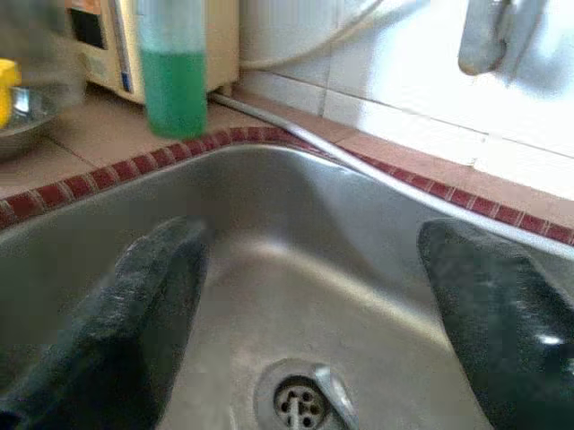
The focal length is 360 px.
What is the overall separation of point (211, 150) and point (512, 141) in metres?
0.29

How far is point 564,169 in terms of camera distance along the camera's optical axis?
1.043ft

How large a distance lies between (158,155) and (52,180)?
8.6cm

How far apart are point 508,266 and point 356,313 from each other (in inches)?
13.04

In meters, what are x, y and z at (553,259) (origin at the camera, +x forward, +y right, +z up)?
(0.264, 0.197, -0.036)

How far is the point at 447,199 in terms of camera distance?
12.27 inches

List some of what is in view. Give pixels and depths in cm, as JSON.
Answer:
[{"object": "drain", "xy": [292, 403], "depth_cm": 30.8}]

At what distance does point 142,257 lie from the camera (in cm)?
6.9

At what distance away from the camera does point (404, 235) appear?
1.108ft

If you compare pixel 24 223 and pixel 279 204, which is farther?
pixel 279 204

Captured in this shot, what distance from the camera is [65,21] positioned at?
0.38 m

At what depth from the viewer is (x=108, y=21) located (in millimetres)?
340

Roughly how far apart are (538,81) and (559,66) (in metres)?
0.02

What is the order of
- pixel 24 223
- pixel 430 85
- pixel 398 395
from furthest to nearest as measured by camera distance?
1. pixel 430 85
2. pixel 398 395
3. pixel 24 223

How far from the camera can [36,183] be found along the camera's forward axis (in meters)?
0.27

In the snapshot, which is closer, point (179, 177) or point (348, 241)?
point (179, 177)

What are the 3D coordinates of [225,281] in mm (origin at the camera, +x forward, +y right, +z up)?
(406, -70, -81)

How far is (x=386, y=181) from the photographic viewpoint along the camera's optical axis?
0.33 meters
